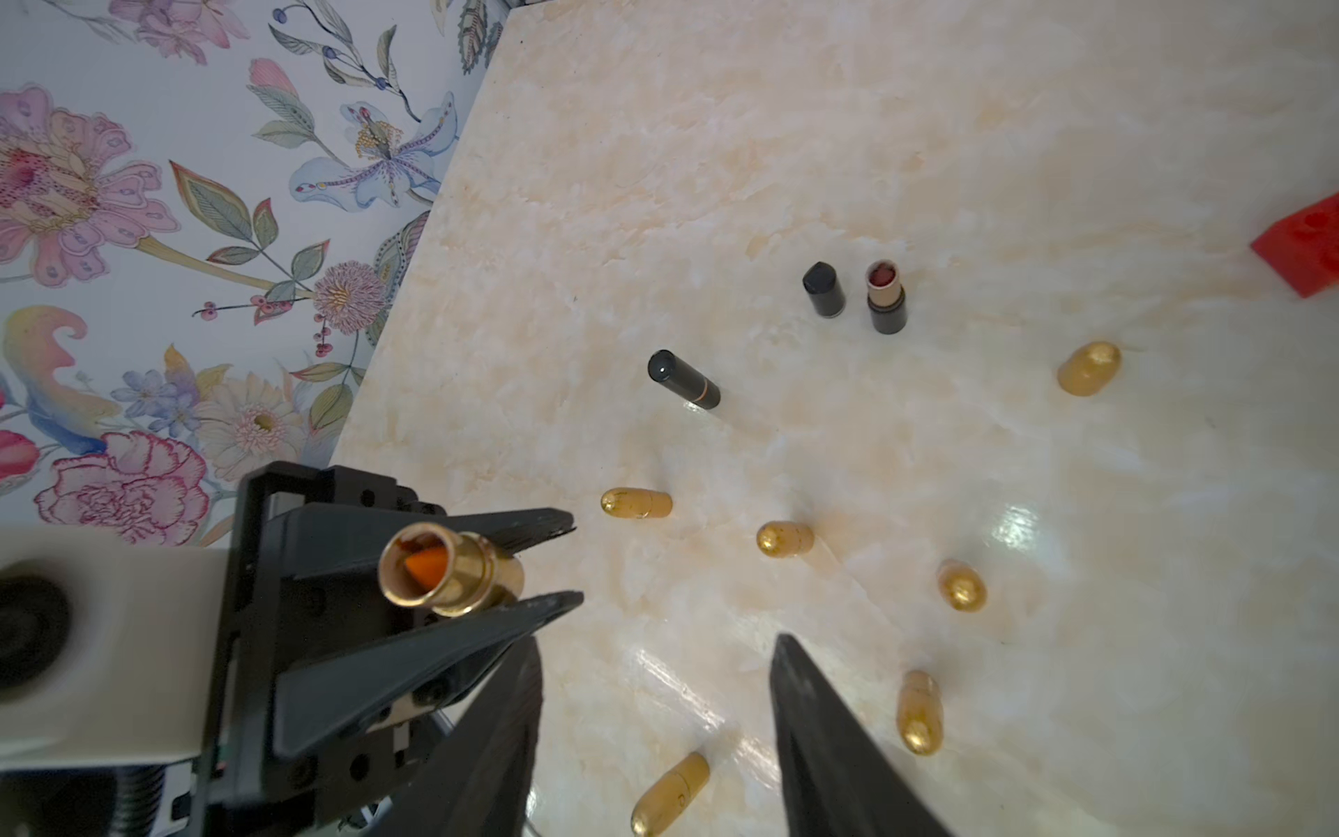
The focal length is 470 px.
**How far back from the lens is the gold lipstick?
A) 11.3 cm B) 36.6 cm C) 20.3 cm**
A) 11.3 cm

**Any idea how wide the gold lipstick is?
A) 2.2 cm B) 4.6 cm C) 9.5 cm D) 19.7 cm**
A) 2.2 cm

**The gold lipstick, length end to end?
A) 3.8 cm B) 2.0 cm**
A) 3.8 cm

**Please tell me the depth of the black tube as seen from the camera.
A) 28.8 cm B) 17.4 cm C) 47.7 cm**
A) 28.8 cm

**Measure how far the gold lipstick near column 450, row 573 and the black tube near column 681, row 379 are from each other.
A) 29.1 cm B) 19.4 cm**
B) 19.4 cm

